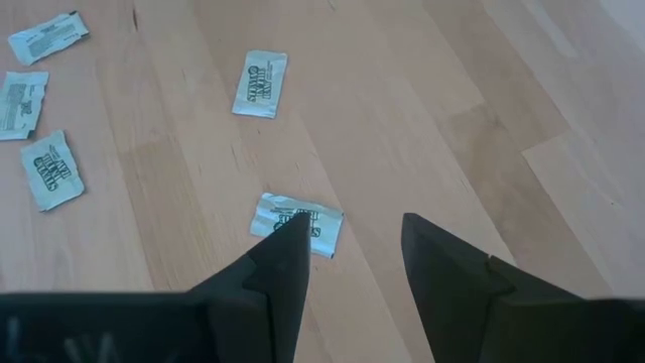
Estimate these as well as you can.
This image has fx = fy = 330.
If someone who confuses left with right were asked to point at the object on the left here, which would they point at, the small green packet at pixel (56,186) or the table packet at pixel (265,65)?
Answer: the table packet
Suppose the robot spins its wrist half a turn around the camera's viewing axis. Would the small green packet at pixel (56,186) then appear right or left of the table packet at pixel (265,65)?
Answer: right
